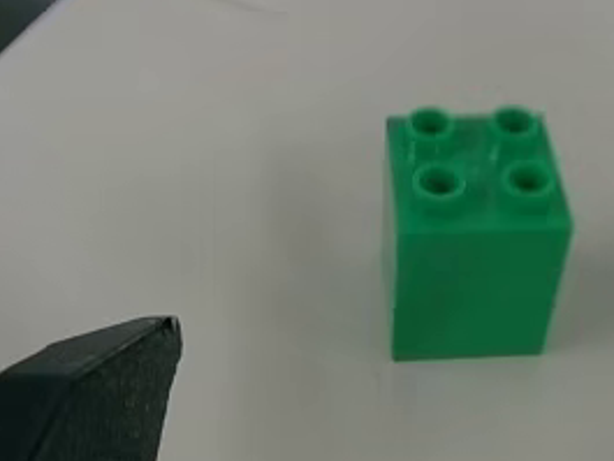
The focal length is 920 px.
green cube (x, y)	x=476, y=230
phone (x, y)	No phone in this image.
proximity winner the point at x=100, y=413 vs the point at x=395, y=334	The point at x=100, y=413.
